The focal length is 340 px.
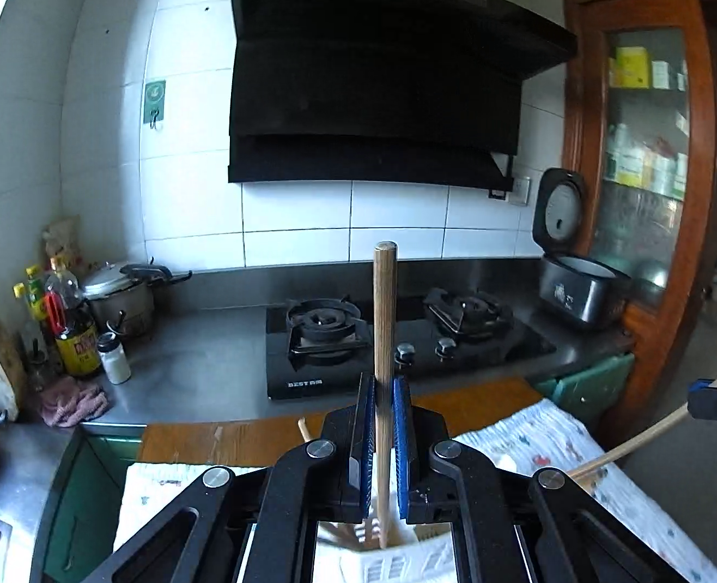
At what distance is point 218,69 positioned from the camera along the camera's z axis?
29.84 inches

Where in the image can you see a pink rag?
(74, 404)

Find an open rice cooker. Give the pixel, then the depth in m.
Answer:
(578, 284), 0.869 m

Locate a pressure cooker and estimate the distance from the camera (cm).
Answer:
(120, 295), 72.0 cm

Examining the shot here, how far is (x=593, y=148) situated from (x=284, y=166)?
1.119 metres

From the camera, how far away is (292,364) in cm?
75.0

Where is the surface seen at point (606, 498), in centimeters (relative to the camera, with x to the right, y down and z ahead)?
(38.3, 32.8, 34.3)

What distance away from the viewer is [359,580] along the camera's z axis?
0.818ft

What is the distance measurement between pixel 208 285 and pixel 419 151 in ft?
2.493

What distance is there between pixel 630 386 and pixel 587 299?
407mm

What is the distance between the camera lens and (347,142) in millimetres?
887

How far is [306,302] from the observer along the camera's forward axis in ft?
3.034

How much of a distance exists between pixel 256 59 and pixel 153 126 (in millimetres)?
363

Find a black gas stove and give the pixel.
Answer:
(403, 338)

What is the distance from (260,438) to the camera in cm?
51.7

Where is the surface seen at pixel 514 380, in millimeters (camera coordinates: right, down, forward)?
(349, 200, 680)

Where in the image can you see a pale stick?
(638, 445)

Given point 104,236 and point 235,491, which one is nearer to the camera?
point 235,491

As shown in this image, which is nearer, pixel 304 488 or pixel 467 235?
pixel 304 488

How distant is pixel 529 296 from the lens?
1144mm

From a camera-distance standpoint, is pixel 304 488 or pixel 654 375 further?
pixel 654 375

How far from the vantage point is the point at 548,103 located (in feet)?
3.324

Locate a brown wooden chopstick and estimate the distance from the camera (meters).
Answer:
[384, 317], 0.115 meters
